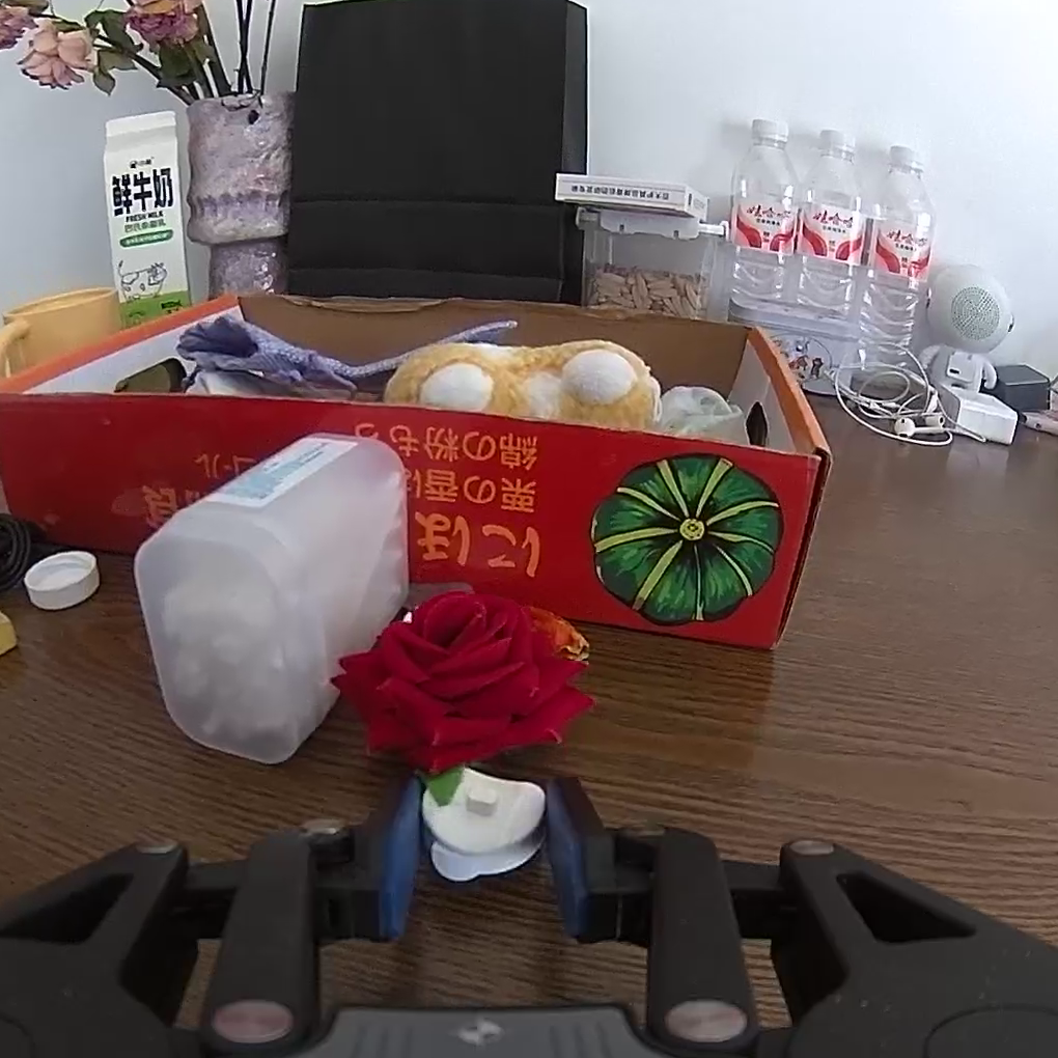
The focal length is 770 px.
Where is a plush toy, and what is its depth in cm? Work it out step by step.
Pixel: (576, 381)
Edges: (404, 362), (660, 389)
Size in pixels = √((660 − 404)² + (389 − 362)²) = 257 px
Real size ≈ 9.2 cm
Depth = focal length × real size / size in pixels = 770 × 9.2 / 257 = 27.6 cm
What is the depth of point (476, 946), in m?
0.15
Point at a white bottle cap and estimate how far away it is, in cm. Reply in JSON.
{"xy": [63, 578], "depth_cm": 26.3}
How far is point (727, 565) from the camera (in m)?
0.24
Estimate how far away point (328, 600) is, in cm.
19.0
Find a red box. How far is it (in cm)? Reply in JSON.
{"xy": [674, 535], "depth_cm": 23.4}
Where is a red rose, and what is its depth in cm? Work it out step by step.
Pixel: (455, 686)
Edges: (353, 705), (556, 652)
Size in pixels = √((556 − 353)² + (705 − 652)²) = 210 px
Real size ≈ 5.1 cm
Depth = focal length × real size / size in pixels = 770 × 5.1 / 210 = 18.7 cm
